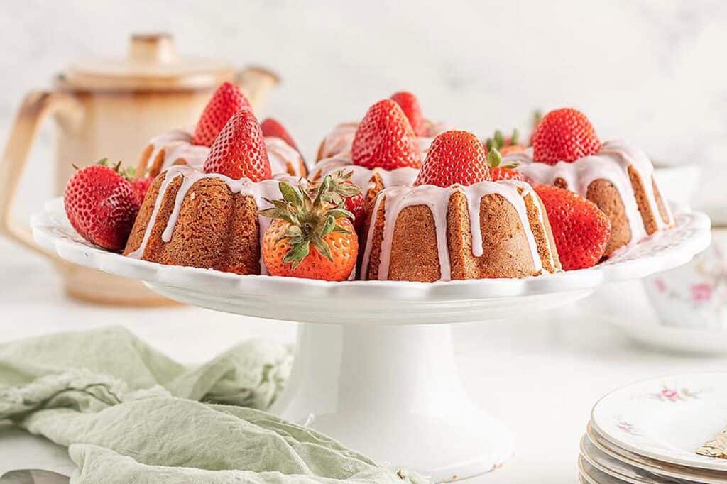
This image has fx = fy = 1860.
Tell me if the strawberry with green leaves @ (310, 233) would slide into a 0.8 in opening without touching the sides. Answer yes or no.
no
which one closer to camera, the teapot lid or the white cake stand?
the white cake stand
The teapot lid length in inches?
approx. 4.6 in
